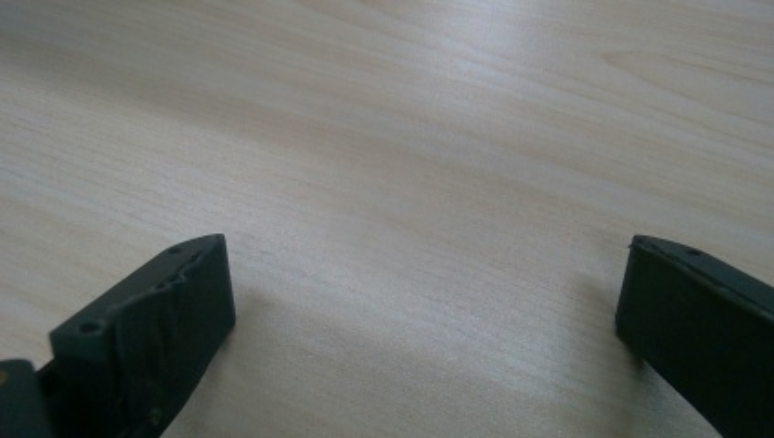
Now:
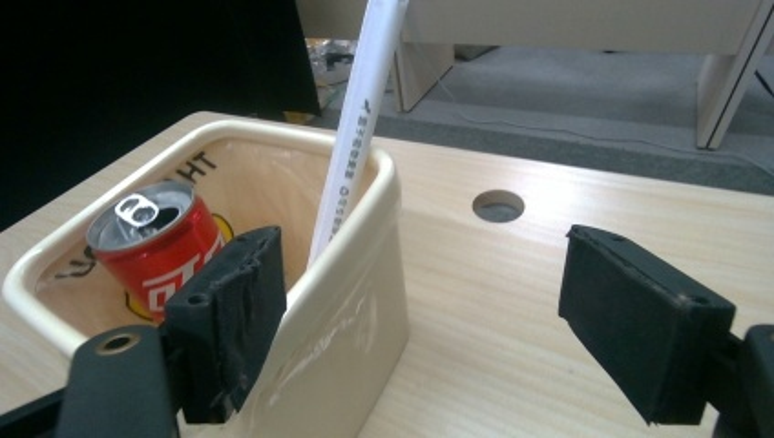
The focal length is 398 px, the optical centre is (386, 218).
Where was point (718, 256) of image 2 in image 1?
out of view
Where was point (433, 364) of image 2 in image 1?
out of view
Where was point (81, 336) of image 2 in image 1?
out of view
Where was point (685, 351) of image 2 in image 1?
on the gripper
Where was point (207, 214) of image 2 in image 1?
out of view
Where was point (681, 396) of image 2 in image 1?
on the gripper
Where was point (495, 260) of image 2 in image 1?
out of view
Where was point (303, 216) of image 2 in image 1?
out of view
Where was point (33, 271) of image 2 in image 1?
out of view
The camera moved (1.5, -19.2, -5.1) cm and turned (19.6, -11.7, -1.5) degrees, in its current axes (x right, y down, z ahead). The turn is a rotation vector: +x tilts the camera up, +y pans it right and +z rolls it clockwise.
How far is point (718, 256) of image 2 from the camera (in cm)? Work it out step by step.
In image 1: out of view, so can't triangulate
Depth by eye ≈ 31.6 cm
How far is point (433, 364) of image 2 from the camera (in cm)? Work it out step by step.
In image 1: out of view, so can't triangulate
Depth by eye ≈ 28.5 cm
